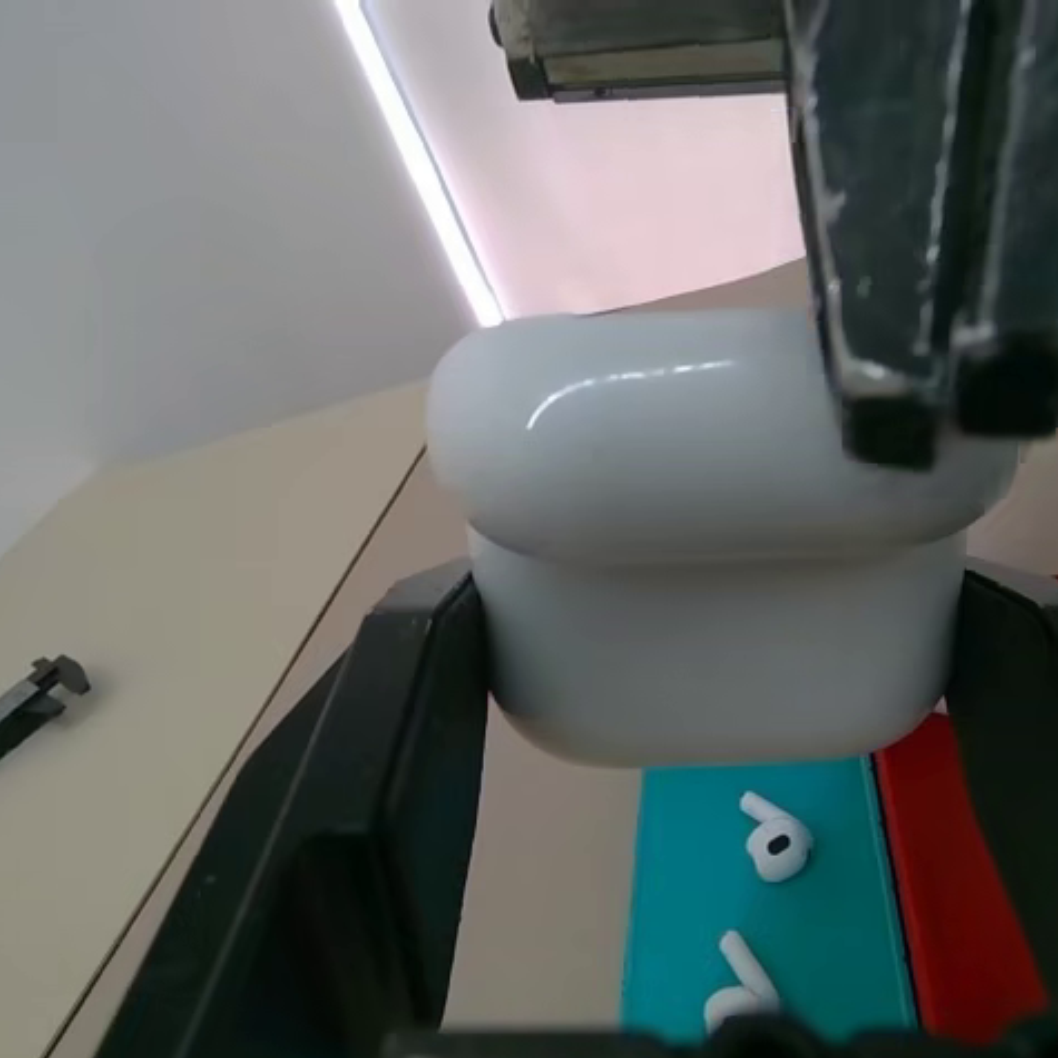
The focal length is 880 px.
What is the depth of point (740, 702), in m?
0.088
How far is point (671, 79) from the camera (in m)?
0.105
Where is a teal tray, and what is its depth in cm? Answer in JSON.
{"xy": [829, 947], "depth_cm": 20.2}
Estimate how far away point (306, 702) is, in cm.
7.0
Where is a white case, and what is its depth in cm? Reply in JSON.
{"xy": [707, 560], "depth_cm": 7.6}
